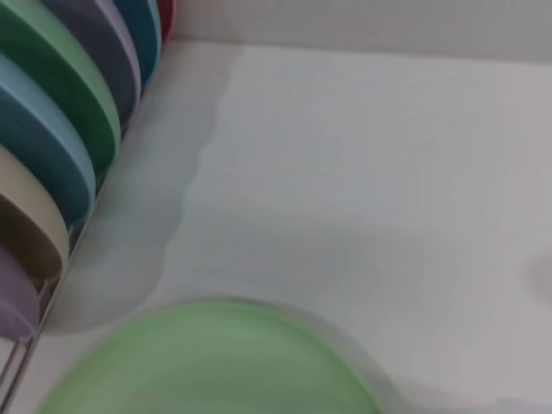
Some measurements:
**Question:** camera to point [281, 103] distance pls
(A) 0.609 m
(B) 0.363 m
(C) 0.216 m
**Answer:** B

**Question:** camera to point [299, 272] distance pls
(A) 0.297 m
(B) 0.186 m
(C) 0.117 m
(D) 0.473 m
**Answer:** A

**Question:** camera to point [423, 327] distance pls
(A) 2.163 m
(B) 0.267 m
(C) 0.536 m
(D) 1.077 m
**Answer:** B

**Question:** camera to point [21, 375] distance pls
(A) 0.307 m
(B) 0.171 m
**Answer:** A

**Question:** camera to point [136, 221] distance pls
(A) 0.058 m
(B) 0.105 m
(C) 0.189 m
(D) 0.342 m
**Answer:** D

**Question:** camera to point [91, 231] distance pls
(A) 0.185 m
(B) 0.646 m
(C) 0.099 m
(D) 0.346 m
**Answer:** D

